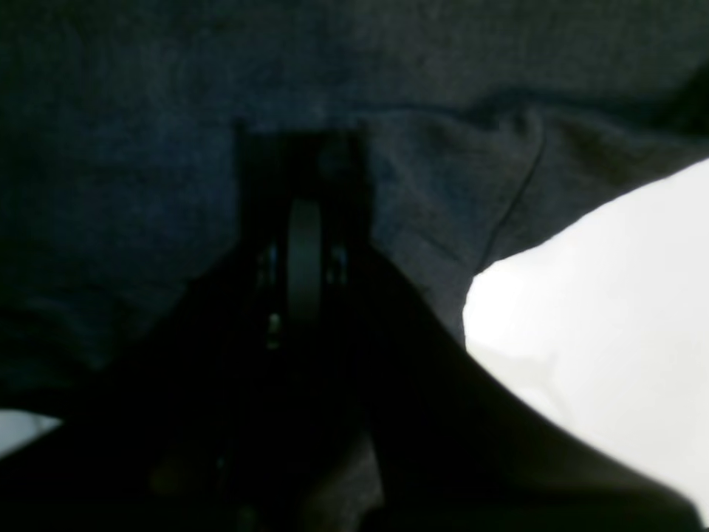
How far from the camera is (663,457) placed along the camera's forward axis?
20.6cm

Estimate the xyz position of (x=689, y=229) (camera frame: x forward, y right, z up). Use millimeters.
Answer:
(155, 117, 13)

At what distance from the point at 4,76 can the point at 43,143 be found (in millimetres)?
19

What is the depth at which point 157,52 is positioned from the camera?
0.097m

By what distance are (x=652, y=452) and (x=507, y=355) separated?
101 millimetres

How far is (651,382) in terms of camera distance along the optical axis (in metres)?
0.184

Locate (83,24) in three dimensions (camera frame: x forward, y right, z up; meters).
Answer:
(0.094, -0.068, 0.061)

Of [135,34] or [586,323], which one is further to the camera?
[586,323]

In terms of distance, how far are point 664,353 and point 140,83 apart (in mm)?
213

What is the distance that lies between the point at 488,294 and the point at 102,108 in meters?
0.136

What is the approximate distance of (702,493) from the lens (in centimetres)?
22.2

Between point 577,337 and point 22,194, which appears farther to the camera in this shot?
point 577,337

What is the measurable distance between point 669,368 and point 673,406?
2.4 centimetres

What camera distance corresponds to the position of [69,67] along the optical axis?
3.80 inches

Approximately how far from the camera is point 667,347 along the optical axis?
0.177 meters

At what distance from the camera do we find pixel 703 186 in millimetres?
148

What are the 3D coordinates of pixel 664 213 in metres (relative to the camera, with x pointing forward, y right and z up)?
(0.150, 0.106, 0.018)

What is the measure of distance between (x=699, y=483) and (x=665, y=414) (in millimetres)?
61

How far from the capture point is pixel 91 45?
0.096 metres

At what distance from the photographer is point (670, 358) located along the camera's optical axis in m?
0.180
